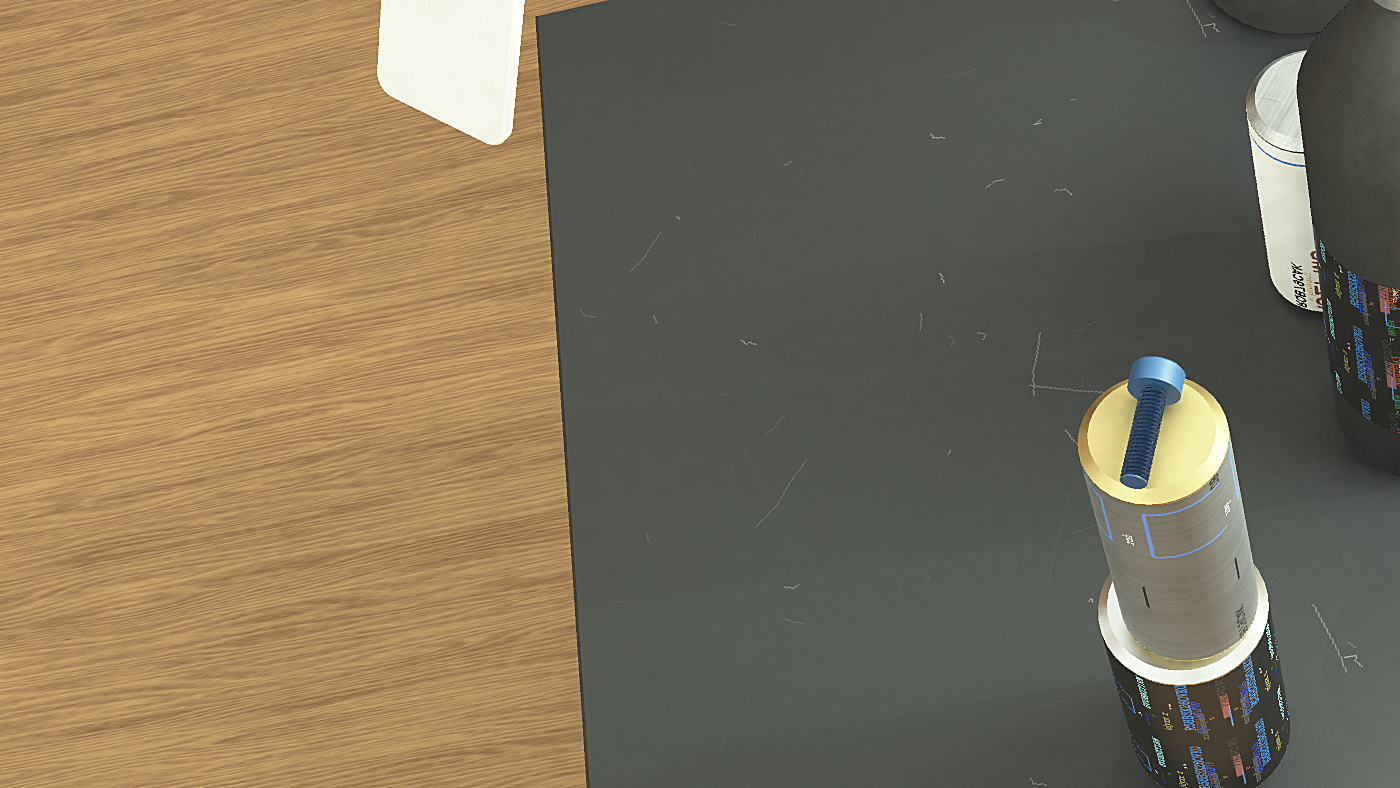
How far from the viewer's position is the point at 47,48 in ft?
8.720

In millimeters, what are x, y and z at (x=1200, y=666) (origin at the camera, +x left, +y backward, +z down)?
(-192, -1149, 104)

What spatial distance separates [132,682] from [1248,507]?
3.938 ft

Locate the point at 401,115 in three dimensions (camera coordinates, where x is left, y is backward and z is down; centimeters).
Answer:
(25.1, -252.0, -23.4)

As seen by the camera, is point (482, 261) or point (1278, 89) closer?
point (1278, 89)

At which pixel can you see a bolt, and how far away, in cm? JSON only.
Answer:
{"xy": [1152, 397], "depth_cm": 104.4}

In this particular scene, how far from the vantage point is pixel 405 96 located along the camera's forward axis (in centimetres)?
132.3

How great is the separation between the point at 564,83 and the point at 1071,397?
33.2cm

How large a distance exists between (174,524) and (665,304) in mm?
1007

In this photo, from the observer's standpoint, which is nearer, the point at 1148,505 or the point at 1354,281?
the point at 1148,505

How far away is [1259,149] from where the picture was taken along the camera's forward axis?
1268 millimetres

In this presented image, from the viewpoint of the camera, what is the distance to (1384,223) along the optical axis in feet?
3.736

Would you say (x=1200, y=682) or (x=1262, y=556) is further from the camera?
(x=1262, y=556)

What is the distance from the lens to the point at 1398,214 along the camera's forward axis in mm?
1130

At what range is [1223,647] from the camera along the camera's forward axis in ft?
3.748

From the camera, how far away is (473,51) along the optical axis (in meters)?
1.284

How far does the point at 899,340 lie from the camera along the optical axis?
1.404 metres

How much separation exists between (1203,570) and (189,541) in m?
1.390
